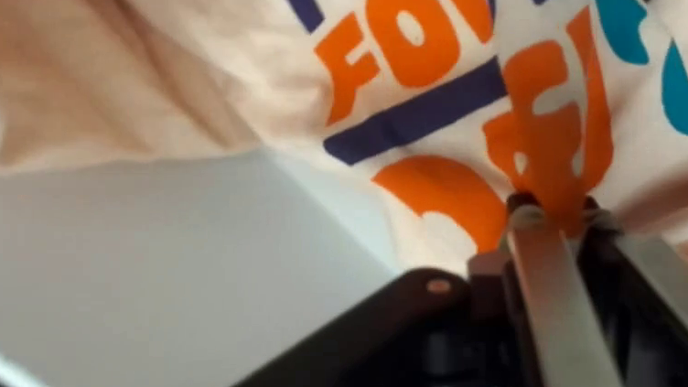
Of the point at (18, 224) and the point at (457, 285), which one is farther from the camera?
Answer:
The point at (18, 224)
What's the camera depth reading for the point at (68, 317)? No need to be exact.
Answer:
Roughly 215 mm
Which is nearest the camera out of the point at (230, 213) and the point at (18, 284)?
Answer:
The point at (18, 284)
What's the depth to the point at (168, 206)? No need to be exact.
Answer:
Roughly 252 mm
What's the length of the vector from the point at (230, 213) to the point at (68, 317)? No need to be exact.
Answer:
Roughly 72 mm
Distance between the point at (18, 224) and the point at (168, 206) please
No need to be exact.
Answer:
Roughly 50 mm
